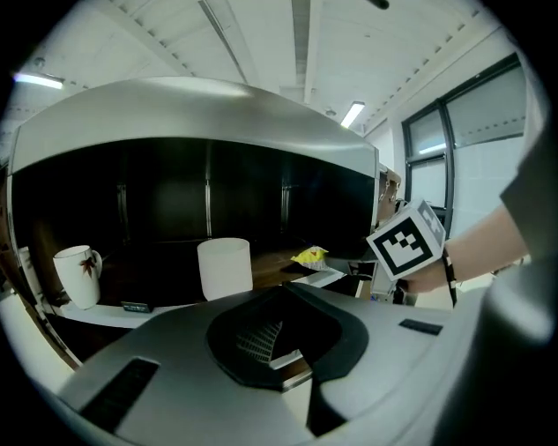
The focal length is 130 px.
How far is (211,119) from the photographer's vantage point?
0.10 meters

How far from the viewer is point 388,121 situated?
1884 mm

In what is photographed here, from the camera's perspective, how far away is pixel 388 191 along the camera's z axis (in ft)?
1.23

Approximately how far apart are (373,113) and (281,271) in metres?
3.77

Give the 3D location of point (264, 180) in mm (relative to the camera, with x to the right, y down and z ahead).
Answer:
(-70, -200, 601)

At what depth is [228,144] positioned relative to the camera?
132 mm

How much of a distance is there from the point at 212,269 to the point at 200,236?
0.41 metres

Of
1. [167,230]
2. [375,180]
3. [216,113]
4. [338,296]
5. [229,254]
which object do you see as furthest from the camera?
[167,230]

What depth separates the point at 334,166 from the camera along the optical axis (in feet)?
0.67

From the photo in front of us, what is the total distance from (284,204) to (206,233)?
0.39 m

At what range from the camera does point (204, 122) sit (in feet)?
0.34

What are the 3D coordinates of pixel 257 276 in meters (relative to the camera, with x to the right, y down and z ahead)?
(-0.046, 0.116, 0.277)

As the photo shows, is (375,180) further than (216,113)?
Yes

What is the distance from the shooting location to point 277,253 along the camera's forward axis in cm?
40.8

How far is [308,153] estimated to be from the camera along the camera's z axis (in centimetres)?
16.5

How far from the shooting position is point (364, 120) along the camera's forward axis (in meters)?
2.43

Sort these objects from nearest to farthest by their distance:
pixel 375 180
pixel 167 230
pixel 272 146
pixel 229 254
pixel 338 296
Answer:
pixel 338 296
pixel 272 146
pixel 229 254
pixel 375 180
pixel 167 230

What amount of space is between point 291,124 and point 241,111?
64 mm

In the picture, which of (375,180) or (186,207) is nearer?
(375,180)

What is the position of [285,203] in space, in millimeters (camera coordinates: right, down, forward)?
(31, -100, 664)

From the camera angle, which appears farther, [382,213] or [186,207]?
[186,207]

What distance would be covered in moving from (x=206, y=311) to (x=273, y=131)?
178 millimetres

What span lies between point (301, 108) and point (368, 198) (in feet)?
0.84
